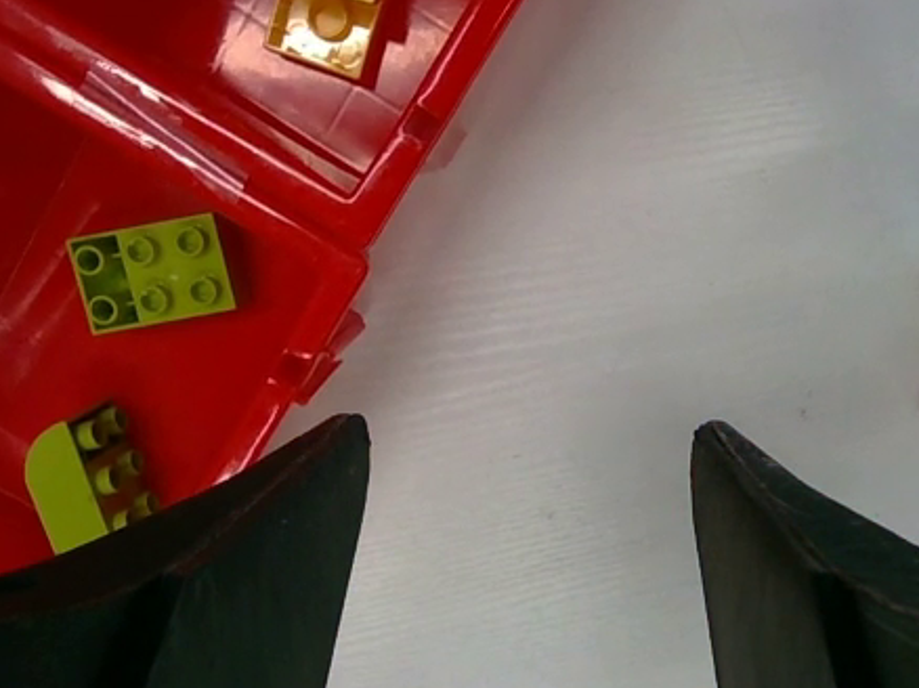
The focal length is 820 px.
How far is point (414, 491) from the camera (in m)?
0.300
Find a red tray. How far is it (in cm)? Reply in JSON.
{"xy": [89, 82], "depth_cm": 19.6}
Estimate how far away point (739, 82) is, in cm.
28.0
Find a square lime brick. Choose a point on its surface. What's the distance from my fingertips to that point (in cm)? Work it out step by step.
Where the fingertips would meet: at (523, 435), depth ≈ 14.9 cm
Square lime brick: at (150, 275), depth ≈ 25.9 cm
Forward = object depth − fingertip depth = 25.9 − 14.9 = 11.0 cm
Right of the fingertips ≈ -12.3 cm
Down from the fingertips ≈ -3.8 cm
Distance = √(forward² + right² + down²) = √(11.0² + (-12.3)² + (-3.8)²) = 16.9 cm
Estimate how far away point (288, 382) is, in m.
0.213
